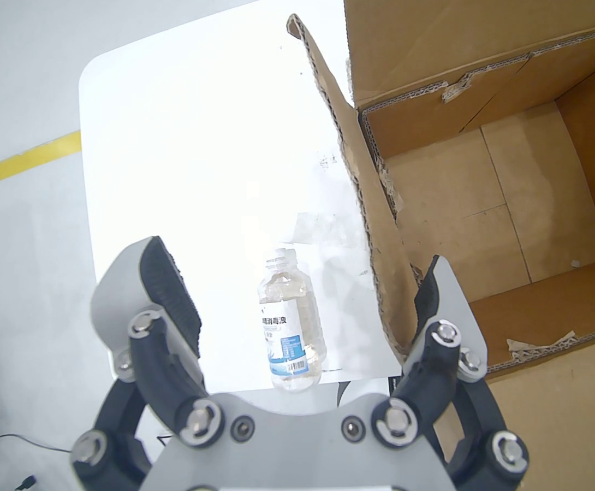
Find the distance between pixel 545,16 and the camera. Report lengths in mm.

about 155 millimeters

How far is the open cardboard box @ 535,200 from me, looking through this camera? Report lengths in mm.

about 323 millimeters

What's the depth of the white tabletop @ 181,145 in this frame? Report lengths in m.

about 0.405 meters

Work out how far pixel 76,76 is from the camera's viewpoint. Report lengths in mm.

about 1153 millimeters

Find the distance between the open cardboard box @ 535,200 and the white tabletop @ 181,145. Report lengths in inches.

about 20.1 inches

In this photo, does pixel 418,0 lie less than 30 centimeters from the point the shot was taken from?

yes

